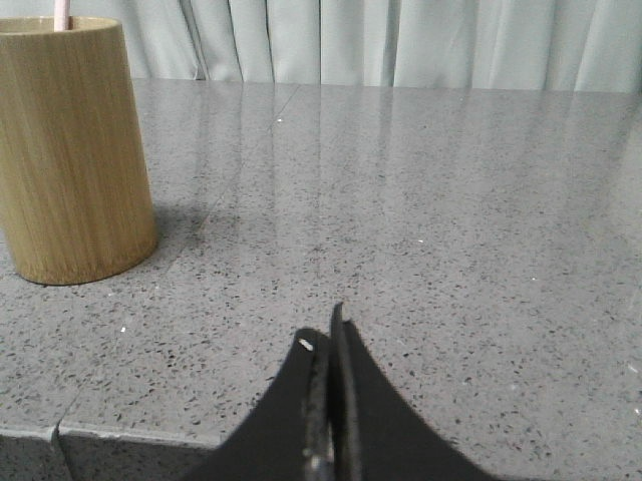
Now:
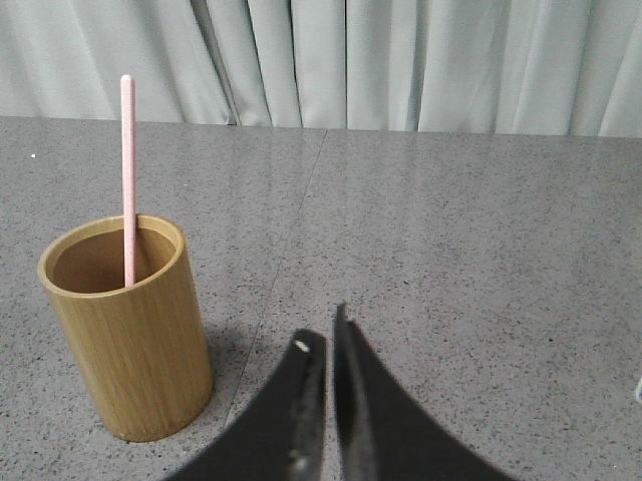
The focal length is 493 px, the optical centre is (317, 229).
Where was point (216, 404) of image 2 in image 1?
[158, 257]
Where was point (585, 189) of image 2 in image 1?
[565, 124]
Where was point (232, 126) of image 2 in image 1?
[200, 81]
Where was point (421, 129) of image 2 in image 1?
[397, 85]
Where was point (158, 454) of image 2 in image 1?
[81, 295]
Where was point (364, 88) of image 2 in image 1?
[338, 41]
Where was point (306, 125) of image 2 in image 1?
[278, 80]
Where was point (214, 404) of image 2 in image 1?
[155, 257]
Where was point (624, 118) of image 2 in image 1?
[598, 74]
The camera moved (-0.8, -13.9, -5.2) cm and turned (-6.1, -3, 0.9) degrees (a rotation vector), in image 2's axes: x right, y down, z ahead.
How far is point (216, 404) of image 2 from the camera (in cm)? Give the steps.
Match in image 1: (158, 257)
Lens distortion: small
Corrected for the turn = (158, 257) rotated by (6.1, 3, -0.9) degrees = (186, 207)
Disparity in y = 207 − 404 = -197 px
Pixels from centre = 207 − 229 = -22 px
Depth = (focal length × move down − pixels from centre × move ahead) ÷ disparity = (493 × (-13.9) − (-22) × (-5.2)) ÷ (-197) = (-6852.7 − 114.4) ÷ (-197) = -6967.1 ÷ (-197) = 35.4 cm
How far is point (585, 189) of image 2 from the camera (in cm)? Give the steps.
Match in image 1: (565, 124)
Lens distortion: small
Corrected for the turn = (565, 124) rotated by (6.1, 3, -0.9) degrees = (604, 59)
Disparity in y = 59 − 189 = -130 px
Pixels from centre = 59 − 229 = -170 px
Depth = (focal length × move down − pixels from centre × move ahead) ÷ disparity = (493 × (-13.9) − (-170) × (-5.2)) ÷ (-130) = (-6852.7 − 884) ÷ (-130) = -7736.7 ÷ (-130) = 59.5 cm
